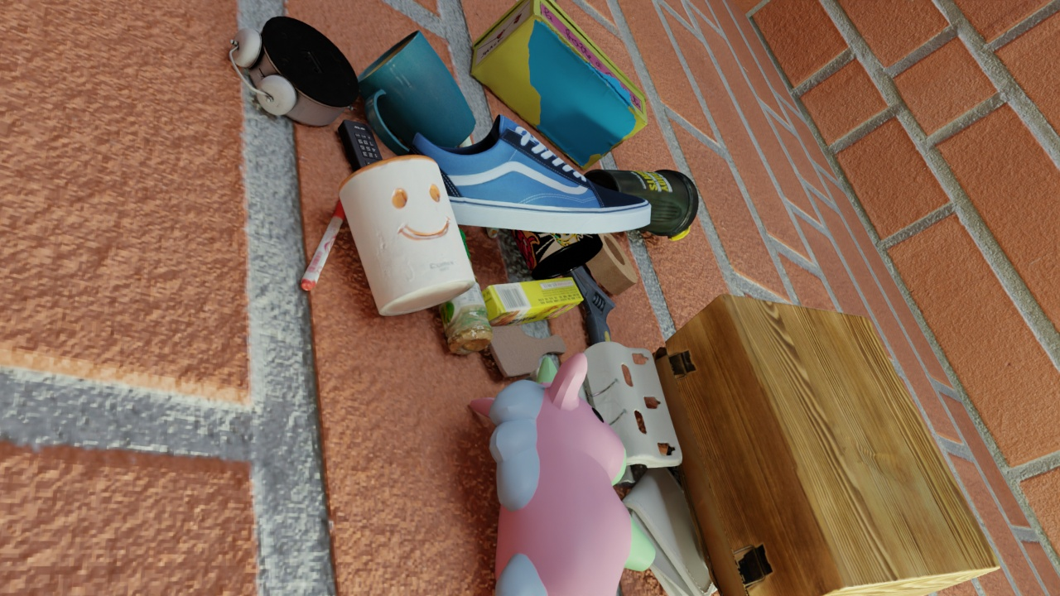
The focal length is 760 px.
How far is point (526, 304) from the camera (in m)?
0.719
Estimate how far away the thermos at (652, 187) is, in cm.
103.3
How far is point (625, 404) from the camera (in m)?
0.658
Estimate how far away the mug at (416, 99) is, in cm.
72.8
